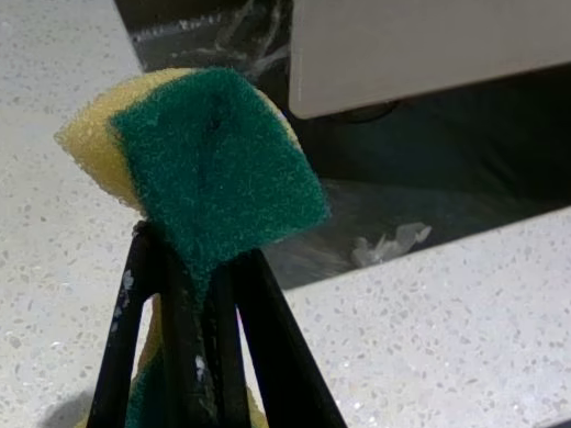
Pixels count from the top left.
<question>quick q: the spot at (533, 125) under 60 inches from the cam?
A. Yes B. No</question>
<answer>A. Yes</answer>
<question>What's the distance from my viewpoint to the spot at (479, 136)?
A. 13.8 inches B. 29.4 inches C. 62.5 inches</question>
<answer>B. 29.4 inches</answer>
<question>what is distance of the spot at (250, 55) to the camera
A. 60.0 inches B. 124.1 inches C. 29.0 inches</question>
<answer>C. 29.0 inches</answer>
